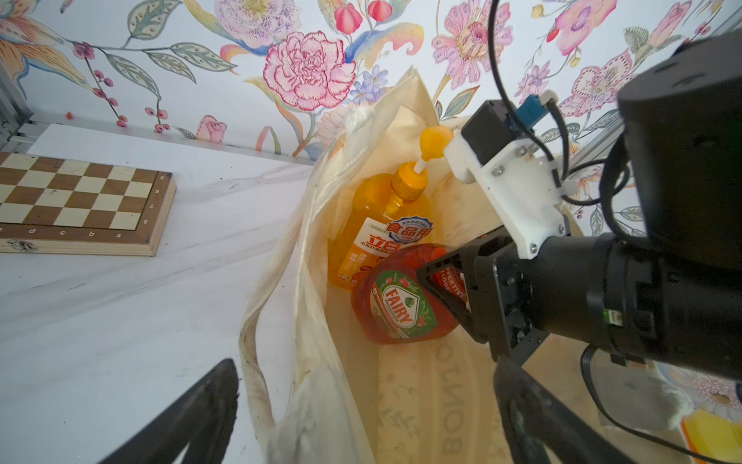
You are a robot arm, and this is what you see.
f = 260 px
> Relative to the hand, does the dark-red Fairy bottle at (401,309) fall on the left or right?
right
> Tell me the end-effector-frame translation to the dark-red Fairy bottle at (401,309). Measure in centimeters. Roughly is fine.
3 cm right / 10 cm down / 14 cm forward
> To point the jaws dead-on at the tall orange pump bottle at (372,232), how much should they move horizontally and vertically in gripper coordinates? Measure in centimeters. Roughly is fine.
1 cm right / 5 cm down
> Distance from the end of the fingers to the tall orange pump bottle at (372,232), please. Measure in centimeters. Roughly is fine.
about 21 cm
